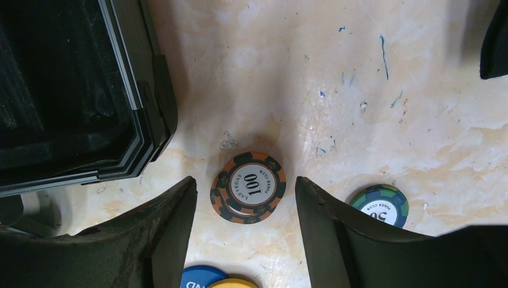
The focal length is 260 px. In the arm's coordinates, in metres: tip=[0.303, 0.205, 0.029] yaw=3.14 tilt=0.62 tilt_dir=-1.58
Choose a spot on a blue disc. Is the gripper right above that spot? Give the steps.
Blue disc: pixel (200, 275)
Where the gripper would land: (247, 178)
Offset right in the picture: about -0.034 m
Offset up in the picture: about -0.078 m
Picture right, in the arm's axes = (cos(yaw), sin(yaw)) = (cos(3.14), sin(3.14)) = (-1.000, 0.002)
Picture up, in the arm's axes = (-sin(yaw), cos(yaw)) = (-0.002, -1.000)
Move = offset right * picture right + offset up * picture up = -0.034 * (-1.000, 0.002) + (-0.078) * (-0.002, -1.000) = (0.034, 0.078) m
Target = tip + move = (0.303, 0.205) + (0.034, 0.078) = (0.337, 0.283) m
Length of the move = sqrt(0.034^2 + 0.078^2) = 0.085 m
Lined up (within 0.02 m)? 0.085 >= 0.02, so no
